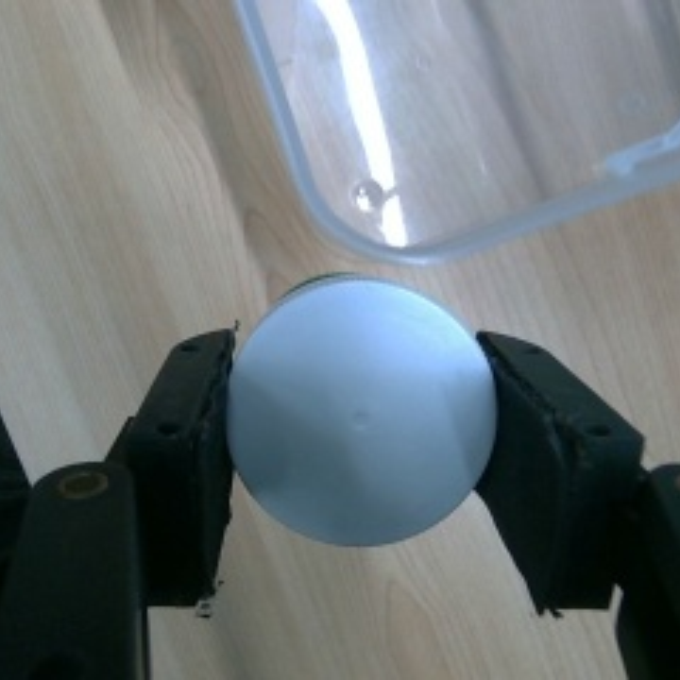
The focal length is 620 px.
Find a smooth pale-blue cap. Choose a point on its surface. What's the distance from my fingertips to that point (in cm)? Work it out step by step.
Where the fingertips would meet: at (348, 375), depth ≈ 11.2 cm
Smooth pale-blue cap: at (361, 423), depth ≈ 8.8 cm
Ahead = object depth - fingertip depth = 8.8 - 11.2 = -2.4 cm
Right of the fingertips ≈ 0.0 cm
Down from the fingertips ≈ 0.5 cm
Distance = √(ahead² + right² + down²) = √((-2.4)² + 0.0² + 0.5²) = 2.5 cm
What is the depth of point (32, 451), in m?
0.27
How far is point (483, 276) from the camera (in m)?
0.27
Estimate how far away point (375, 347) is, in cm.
8.8
